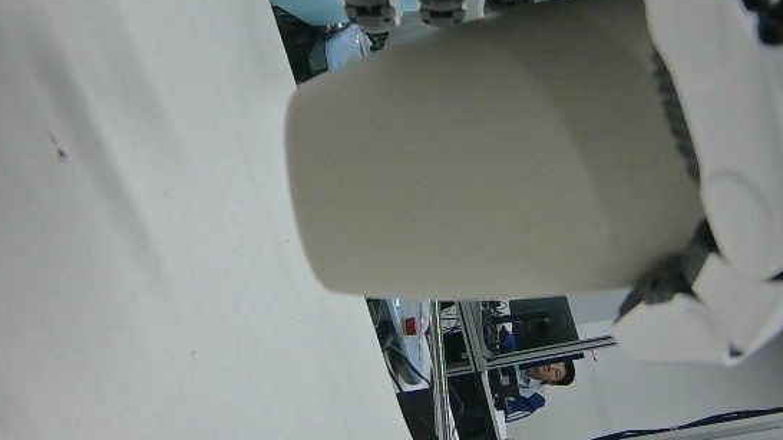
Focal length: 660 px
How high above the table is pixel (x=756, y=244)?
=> Measured up from the table, pixel (x=756, y=244) is at 7.4 inches.
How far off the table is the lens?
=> The camera is 6.3 inches above the table.
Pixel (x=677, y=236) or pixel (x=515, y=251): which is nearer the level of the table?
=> Of pixel (x=677, y=236) and pixel (x=515, y=251), pixel (x=515, y=251) is lower.
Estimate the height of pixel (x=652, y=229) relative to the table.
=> Measured up from the table, pixel (x=652, y=229) is at 7.1 inches.
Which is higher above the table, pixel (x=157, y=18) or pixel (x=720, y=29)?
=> The one that's higher is pixel (x=720, y=29).
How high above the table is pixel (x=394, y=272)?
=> Measured up from the table, pixel (x=394, y=272) is at 5.3 inches.
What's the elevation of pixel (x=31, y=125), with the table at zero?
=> Measured up from the table, pixel (x=31, y=125) is at 0.0 inches.
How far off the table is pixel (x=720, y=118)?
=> Pixel (x=720, y=118) is 7.3 inches above the table.
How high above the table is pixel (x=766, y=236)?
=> Relative to the table, the height of pixel (x=766, y=236) is 7.5 inches.
